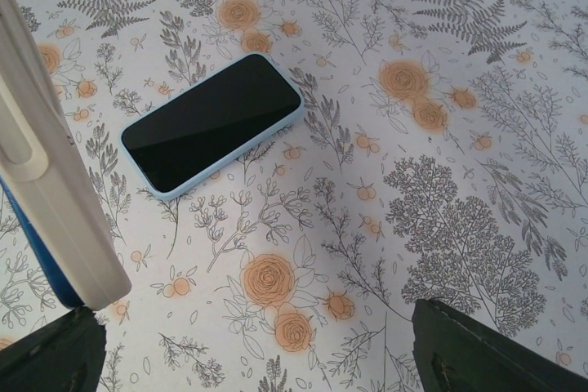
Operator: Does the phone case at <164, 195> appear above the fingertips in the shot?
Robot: Yes.
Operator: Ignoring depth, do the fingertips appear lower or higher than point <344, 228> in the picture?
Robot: Lower.
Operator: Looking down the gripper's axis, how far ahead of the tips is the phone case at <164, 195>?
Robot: 17.4 cm.
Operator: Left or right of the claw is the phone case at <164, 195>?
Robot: Left.
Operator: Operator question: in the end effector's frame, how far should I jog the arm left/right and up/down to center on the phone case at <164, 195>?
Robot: 7.6 cm to the left, 4.3 cm down.
